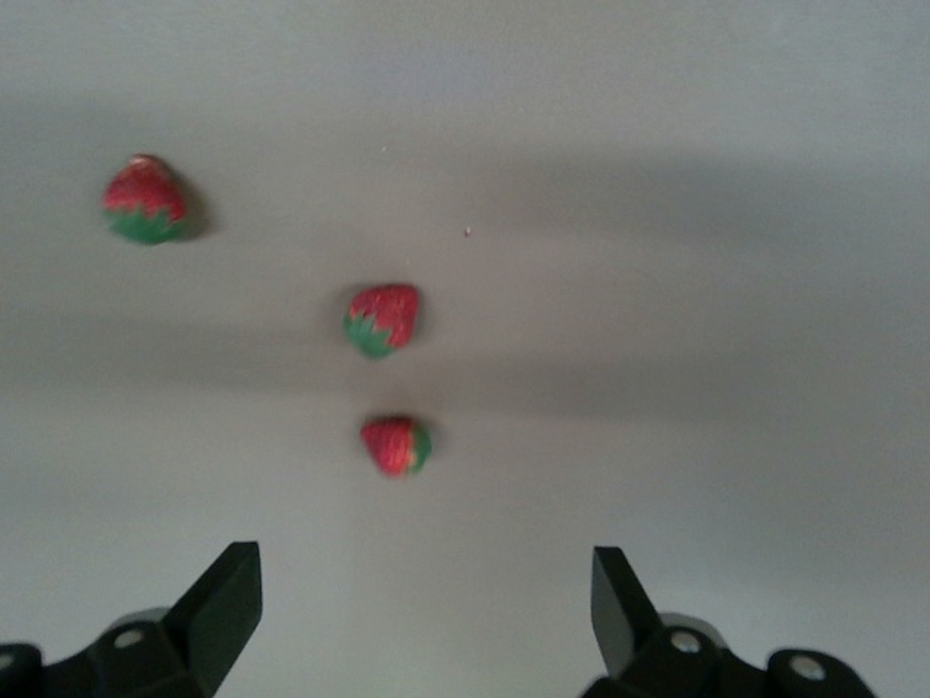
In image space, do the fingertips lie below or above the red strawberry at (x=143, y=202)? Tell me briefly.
The fingertips appear below the red strawberry at (x=143, y=202) in the camera image.
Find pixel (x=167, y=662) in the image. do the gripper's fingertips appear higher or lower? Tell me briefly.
In the image, the gripper's fingertips appear higher than pixel (x=167, y=662).
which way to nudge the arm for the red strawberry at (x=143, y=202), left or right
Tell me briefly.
Left, judging by the image.
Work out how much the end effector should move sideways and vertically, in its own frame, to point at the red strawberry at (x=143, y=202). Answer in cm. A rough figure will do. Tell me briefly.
It's 12 cm to the left and 11 cm up.
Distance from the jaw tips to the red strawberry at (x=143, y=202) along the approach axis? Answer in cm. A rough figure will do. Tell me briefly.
8 cm more.
